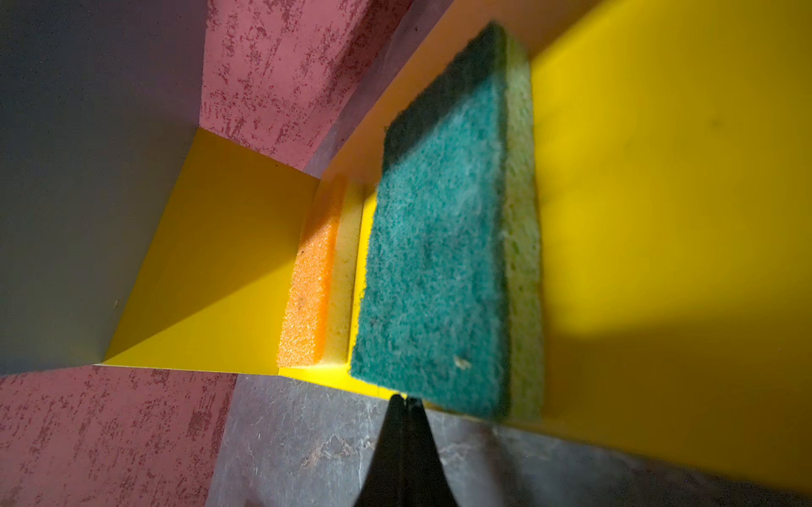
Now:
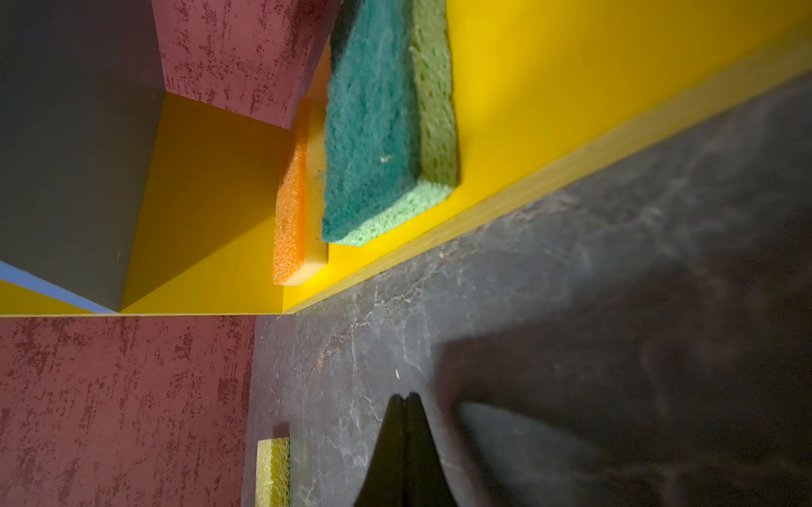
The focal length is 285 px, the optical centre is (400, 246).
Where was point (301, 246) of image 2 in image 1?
[320, 343]
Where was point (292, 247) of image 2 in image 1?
[309, 340]
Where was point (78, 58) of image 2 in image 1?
[119, 116]
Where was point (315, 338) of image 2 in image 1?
[313, 424]
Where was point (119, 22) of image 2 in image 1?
[168, 74]
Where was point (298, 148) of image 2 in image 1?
[329, 227]
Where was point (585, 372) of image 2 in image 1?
out of view
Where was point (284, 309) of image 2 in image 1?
[280, 373]
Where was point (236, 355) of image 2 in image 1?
[215, 387]
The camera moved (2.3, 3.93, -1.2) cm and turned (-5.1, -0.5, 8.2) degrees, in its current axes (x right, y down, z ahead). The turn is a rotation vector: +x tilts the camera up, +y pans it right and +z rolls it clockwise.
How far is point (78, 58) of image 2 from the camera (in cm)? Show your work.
Same point in image 1: (119, 116)
Lens distortion: small, but non-square pixels can throw off triangulation
Depth by eye: about 14.4 cm
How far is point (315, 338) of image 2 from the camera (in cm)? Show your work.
Same point in image 1: (313, 424)
Lens distortion: small, but non-square pixels can throw off triangulation
Depth by eye: about 22.3 cm
